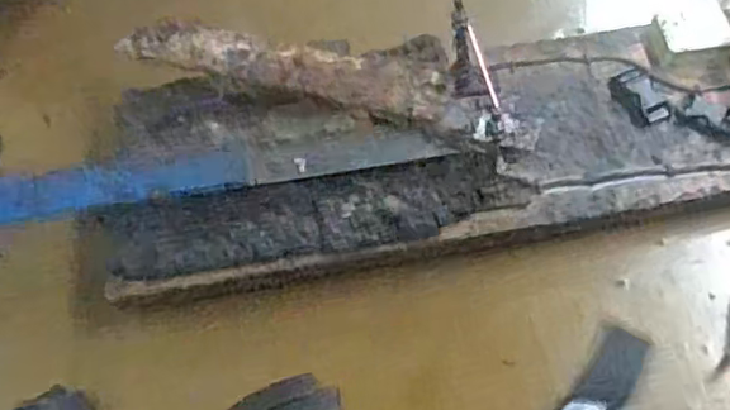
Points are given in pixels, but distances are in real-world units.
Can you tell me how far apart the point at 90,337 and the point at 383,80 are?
0.23m

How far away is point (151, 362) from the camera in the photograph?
46.6 cm

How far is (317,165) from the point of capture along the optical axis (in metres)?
0.47

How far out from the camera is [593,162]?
47.2 centimetres

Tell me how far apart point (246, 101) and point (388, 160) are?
108 millimetres

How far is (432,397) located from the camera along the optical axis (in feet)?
1.44

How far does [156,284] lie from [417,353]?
0.15m

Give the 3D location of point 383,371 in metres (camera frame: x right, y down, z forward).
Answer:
(0.013, 0.094, 0.450)

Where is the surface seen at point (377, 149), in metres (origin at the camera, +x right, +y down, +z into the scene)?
(0.010, -0.034, 0.460)

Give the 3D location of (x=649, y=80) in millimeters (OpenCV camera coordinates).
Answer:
(192, -84, 492)

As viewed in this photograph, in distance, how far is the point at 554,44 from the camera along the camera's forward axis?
0.53m

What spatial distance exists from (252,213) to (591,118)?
22.4 cm

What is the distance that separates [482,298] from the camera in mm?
472

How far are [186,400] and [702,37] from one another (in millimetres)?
395

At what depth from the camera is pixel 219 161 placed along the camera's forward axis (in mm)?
472

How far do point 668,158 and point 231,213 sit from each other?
27.1 cm

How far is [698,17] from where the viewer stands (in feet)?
1.64

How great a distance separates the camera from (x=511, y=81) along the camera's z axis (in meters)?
0.51
